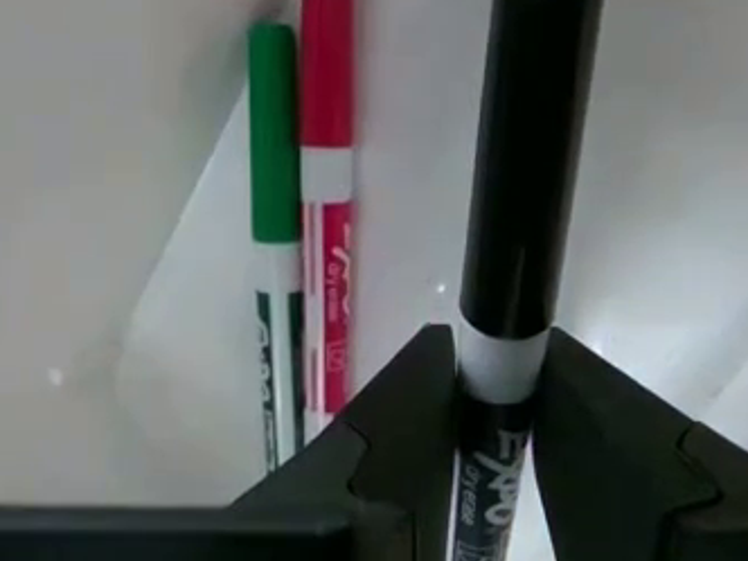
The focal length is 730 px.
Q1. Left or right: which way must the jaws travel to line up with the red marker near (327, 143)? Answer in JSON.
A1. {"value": "left"}

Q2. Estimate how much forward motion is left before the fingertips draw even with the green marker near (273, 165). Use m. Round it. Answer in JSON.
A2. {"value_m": 0.06}

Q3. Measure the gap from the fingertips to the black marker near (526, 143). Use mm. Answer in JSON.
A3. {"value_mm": 45}

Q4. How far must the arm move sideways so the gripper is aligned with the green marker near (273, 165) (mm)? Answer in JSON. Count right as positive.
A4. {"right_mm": -45}

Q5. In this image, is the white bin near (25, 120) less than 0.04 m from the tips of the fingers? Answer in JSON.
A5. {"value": false}

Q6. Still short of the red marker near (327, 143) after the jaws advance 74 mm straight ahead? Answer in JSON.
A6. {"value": false}

